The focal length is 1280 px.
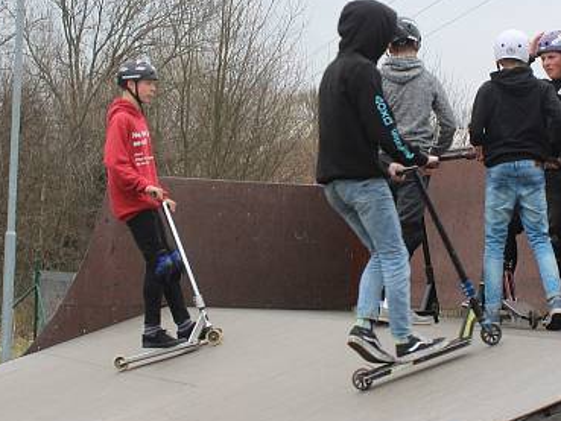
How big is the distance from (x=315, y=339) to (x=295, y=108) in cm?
1783

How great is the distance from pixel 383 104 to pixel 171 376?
2995 millimetres

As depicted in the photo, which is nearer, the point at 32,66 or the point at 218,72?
the point at 218,72

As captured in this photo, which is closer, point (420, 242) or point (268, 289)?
point (420, 242)

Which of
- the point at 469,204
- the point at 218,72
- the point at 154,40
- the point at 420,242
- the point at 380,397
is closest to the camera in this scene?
the point at 380,397

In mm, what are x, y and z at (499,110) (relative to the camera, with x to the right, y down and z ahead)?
(1163, -533, 6786)

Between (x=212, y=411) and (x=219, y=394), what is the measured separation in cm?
33

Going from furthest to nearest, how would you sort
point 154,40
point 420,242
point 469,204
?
1. point 154,40
2. point 469,204
3. point 420,242

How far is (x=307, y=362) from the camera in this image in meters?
7.23

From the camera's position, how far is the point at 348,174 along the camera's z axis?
597cm

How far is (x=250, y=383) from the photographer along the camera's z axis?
23.8ft

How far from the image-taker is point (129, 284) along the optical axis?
11283 mm

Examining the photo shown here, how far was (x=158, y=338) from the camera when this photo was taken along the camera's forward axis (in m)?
8.75

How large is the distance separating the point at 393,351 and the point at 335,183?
1.19 m

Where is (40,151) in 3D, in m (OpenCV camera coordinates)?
(-5.88, -1.45, 31.24)

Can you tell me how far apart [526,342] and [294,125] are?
63.5 ft

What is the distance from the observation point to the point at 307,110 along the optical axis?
2662cm

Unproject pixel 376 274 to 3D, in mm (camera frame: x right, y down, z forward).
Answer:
(452, 300, 6066)

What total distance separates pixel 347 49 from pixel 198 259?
548 centimetres

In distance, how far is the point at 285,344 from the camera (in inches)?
313

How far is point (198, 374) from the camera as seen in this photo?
797 cm

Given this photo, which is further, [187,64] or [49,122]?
[49,122]

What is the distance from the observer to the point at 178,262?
8.71 metres
